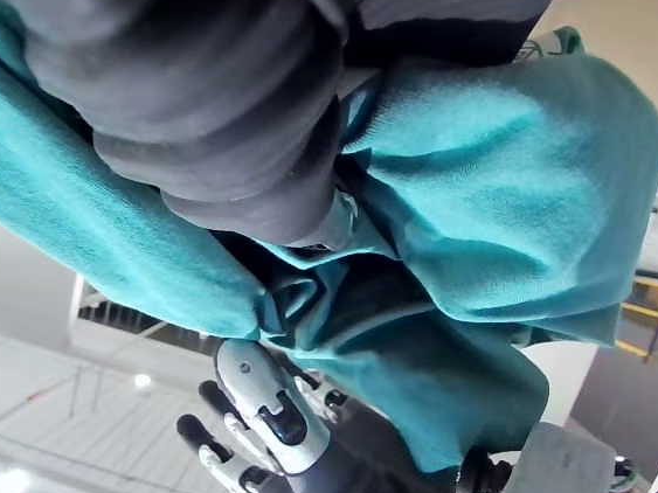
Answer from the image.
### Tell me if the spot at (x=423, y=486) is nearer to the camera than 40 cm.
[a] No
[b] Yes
b

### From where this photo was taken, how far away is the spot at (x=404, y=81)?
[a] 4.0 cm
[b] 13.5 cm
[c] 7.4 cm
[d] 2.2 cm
c

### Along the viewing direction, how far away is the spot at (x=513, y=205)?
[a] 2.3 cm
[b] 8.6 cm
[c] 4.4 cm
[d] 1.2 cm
b

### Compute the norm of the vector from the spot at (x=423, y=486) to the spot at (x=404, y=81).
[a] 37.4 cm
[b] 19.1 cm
b

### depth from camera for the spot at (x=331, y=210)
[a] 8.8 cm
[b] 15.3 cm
a

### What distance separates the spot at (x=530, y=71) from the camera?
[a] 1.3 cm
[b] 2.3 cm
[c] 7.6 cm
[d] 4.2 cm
c

